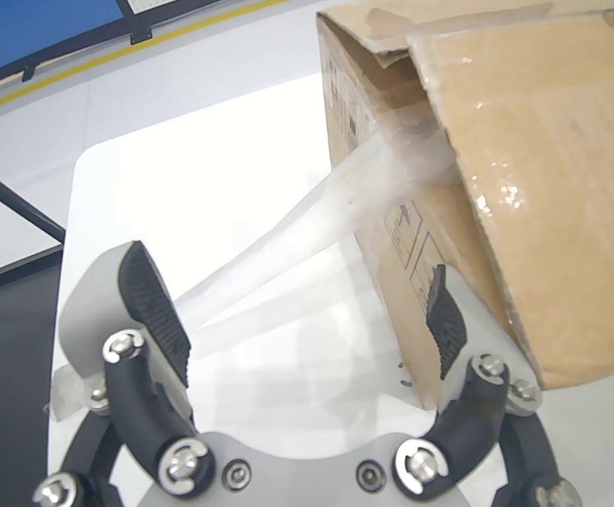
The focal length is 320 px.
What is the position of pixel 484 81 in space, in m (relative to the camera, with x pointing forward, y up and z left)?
(0.106, 0.059, -0.061)

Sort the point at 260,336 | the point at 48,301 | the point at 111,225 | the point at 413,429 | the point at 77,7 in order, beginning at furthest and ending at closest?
the point at 77,7 → the point at 48,301 → the point at 111,225 → the point at 260,336 → the point at 413,429

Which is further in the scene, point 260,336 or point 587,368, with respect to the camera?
point 260,336

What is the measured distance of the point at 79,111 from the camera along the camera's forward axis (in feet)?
5.182

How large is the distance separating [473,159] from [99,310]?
120mm

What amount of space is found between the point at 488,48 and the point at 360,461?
0.136m

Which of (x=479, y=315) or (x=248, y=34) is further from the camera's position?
(x=248, y=34)

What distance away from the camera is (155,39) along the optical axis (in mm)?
1822

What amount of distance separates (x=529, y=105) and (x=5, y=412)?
0.752 metres

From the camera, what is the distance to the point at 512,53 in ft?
0.373

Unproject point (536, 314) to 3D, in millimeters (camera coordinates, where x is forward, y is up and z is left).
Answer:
(91, -18, -67)

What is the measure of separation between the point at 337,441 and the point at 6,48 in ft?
8.828

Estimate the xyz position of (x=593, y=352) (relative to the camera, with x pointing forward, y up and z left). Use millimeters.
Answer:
(92, -30, -87)

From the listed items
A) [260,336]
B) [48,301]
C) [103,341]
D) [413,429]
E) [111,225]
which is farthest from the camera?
[48,301]

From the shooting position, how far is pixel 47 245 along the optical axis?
1.167 meters

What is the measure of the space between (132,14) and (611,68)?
2.437m

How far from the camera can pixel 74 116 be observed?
1565mm

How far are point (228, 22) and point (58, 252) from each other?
1813 mm

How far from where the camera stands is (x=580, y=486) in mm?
195

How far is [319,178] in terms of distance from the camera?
34.4 cm

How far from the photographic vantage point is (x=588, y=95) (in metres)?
0.115

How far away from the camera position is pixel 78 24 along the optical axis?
1745 millimetres

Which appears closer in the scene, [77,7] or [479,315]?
[479,315]
